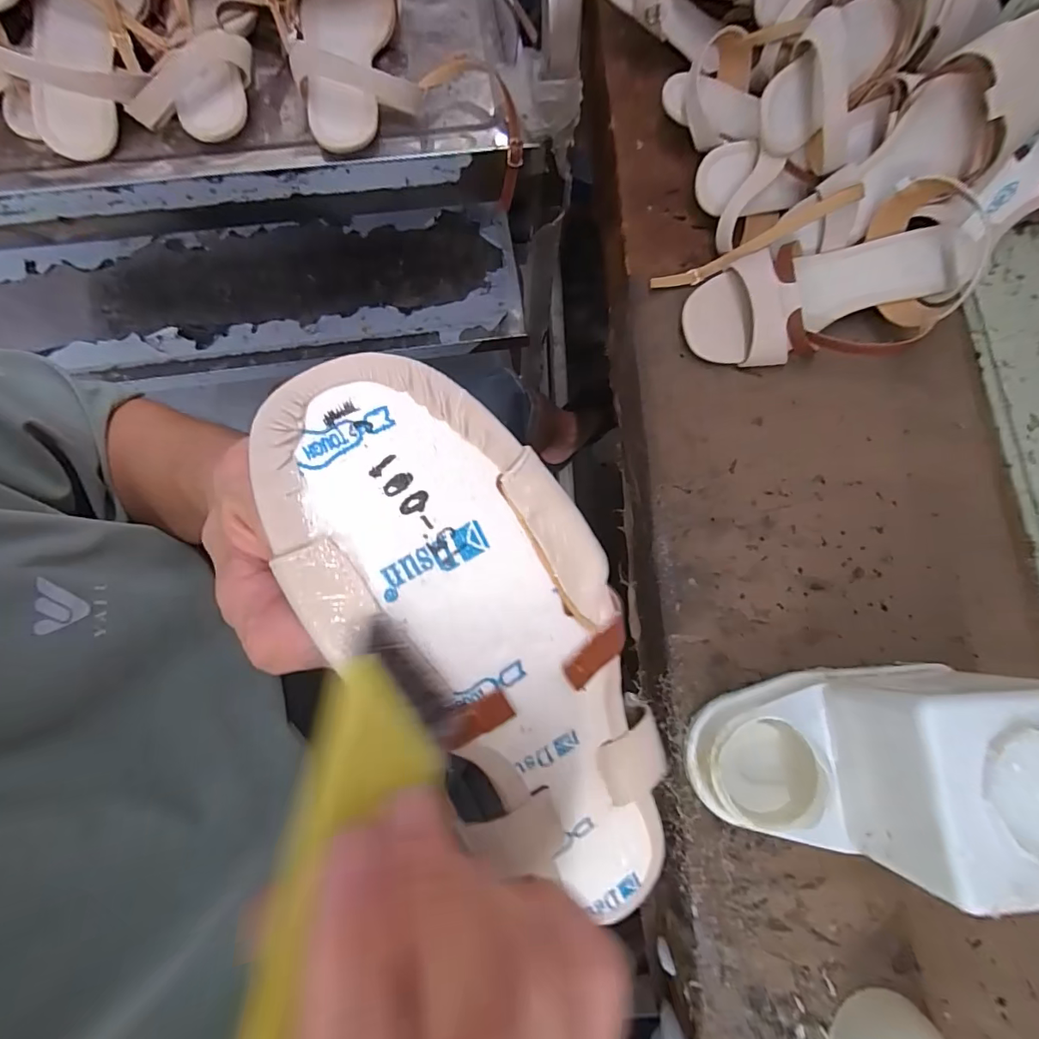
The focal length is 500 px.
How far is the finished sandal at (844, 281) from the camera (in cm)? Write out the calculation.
Endpoints: (693, 354), (990, 222)
True span ≈ 26.8 cm
Span in the image = sqrt((990 - 693)^2 + (354 - 222)^2) = 325 px
Distance = focal length * true span / span in the image = 500 * 26.8 / 325 = 41.2 cm
